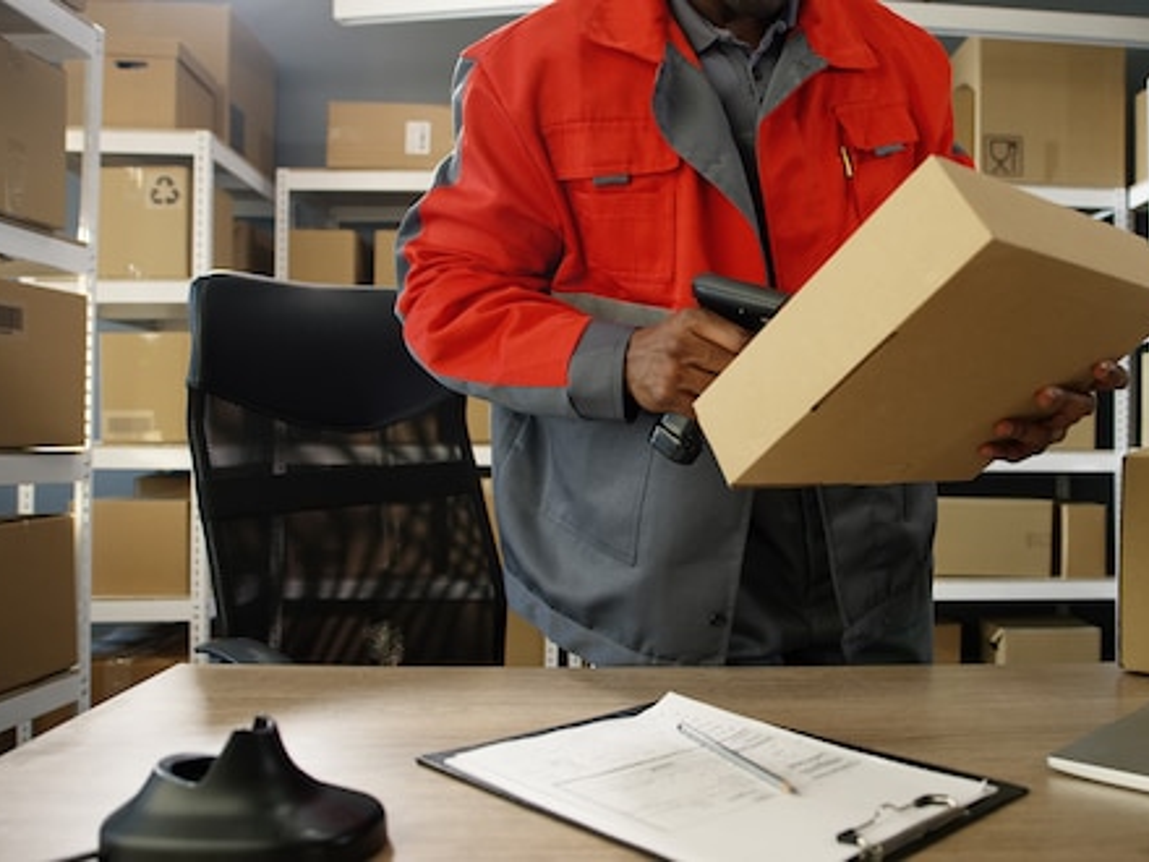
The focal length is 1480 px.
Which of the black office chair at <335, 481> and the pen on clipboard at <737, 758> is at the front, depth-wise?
the pen on clipboard
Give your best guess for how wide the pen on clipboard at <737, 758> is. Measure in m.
0.01 m
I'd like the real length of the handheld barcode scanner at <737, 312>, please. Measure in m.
0.18 m
